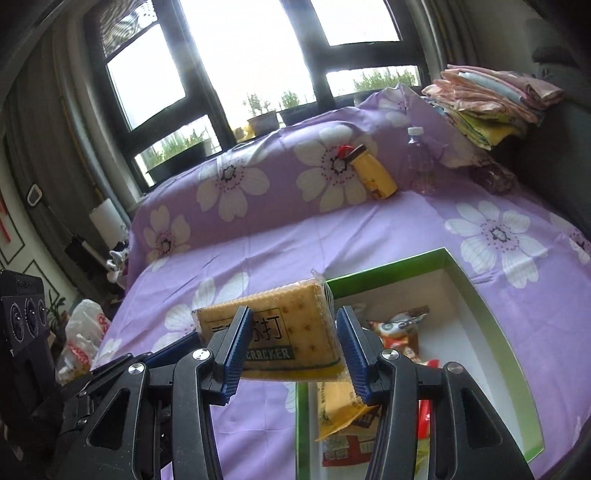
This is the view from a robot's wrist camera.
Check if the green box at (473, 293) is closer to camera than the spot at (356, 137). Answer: yep
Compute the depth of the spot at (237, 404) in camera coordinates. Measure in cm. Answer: 24 cm
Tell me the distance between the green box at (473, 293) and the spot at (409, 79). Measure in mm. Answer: 1419 mm
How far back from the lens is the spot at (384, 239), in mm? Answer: 400 mm
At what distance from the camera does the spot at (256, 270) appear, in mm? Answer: 457 mm
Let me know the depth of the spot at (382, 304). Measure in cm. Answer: 30 cm
